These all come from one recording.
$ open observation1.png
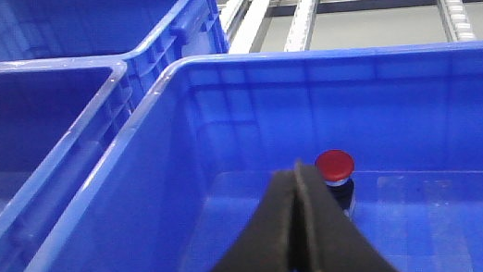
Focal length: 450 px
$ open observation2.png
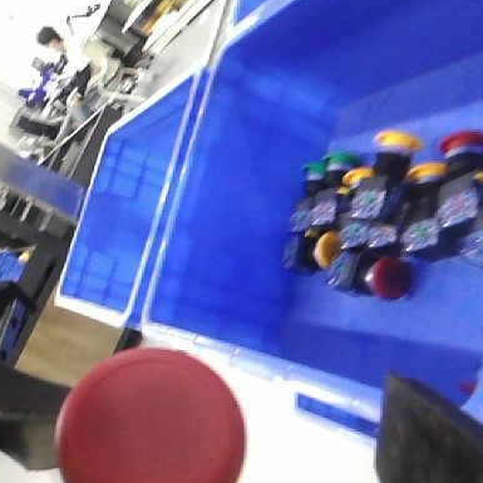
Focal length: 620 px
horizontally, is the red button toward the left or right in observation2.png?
left
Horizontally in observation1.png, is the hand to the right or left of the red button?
left
